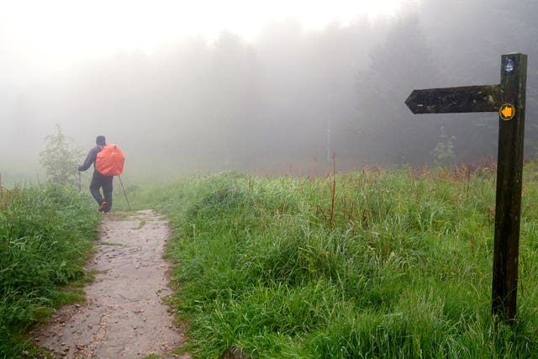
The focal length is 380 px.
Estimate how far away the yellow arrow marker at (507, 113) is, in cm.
259.2
